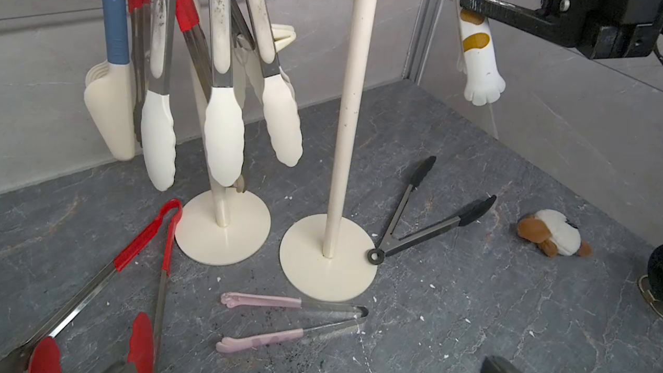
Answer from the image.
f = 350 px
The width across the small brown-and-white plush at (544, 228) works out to 6 centimetres.
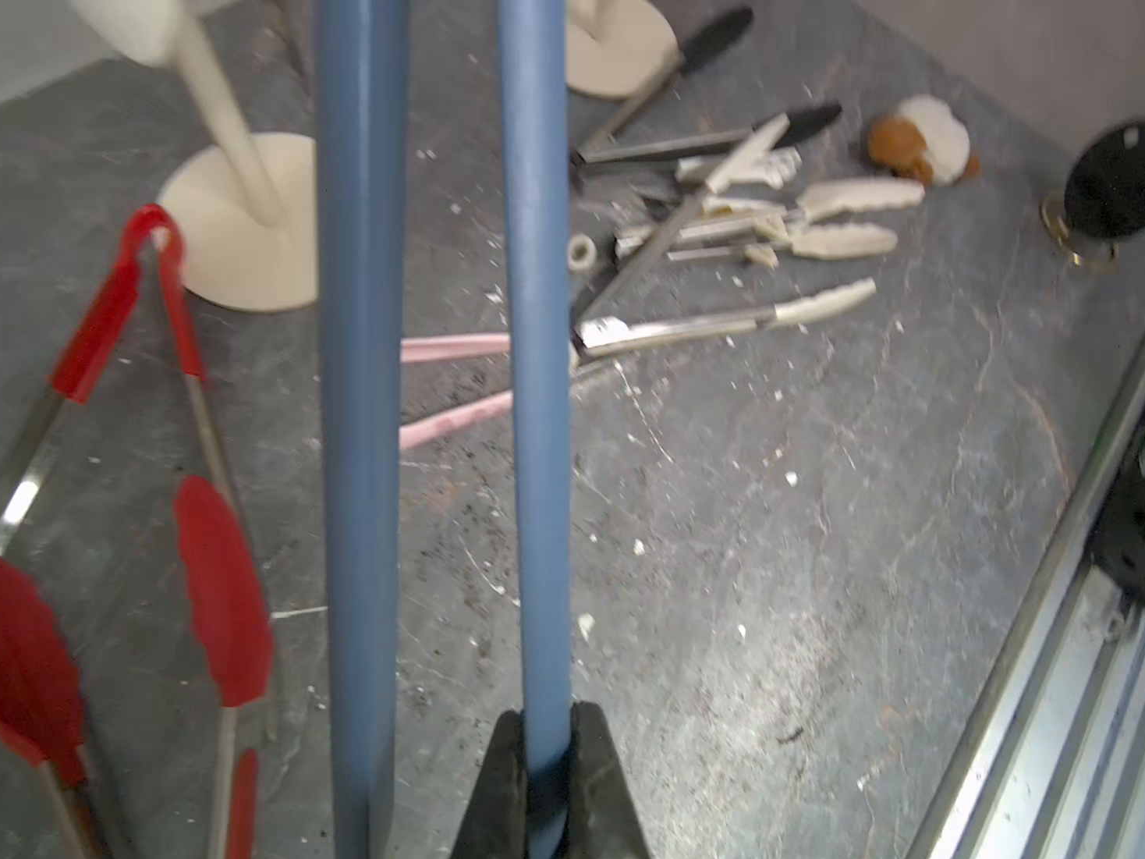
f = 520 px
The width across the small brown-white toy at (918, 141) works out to 8 centimetres.
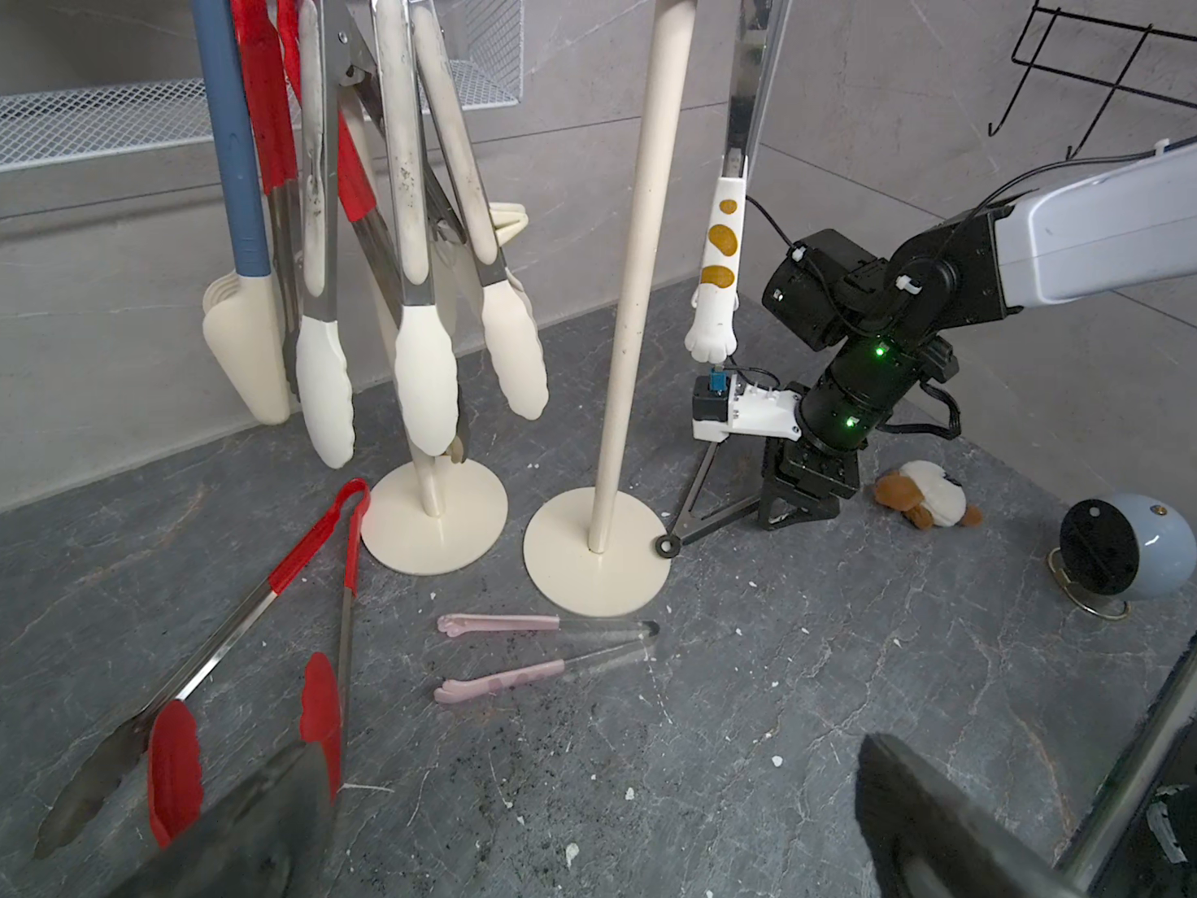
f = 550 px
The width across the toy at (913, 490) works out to 6 centimetres.
